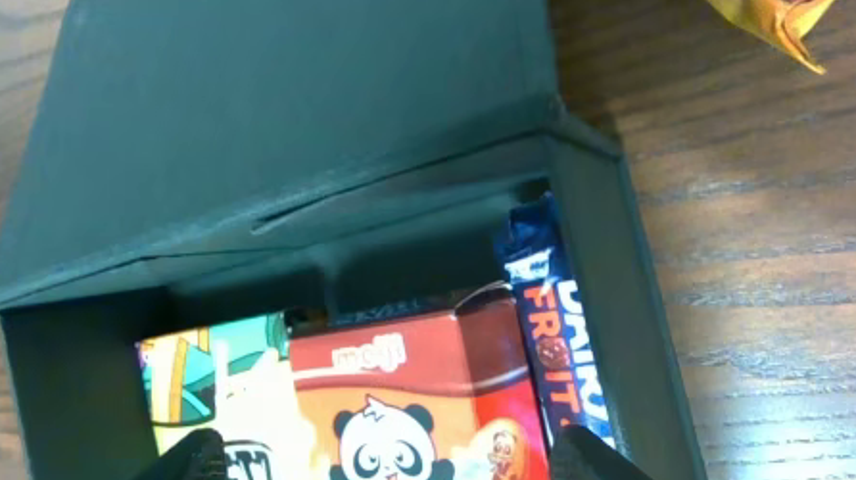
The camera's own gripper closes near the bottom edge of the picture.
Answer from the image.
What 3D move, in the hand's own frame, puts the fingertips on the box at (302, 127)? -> left 19 millimetres; up 35 millimetres; forward 79 millimetres
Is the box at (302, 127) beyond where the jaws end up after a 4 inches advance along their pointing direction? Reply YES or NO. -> NO
